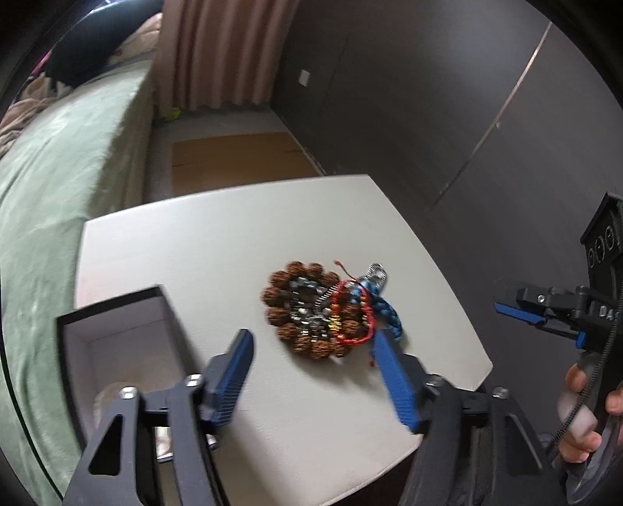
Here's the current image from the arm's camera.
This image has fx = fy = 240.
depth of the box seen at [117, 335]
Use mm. 155
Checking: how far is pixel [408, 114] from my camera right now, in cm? 60.7
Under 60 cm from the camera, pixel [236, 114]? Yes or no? no
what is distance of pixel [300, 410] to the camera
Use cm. 17.7
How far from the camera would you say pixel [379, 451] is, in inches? 6.5
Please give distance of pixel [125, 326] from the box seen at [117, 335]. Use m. 0.016
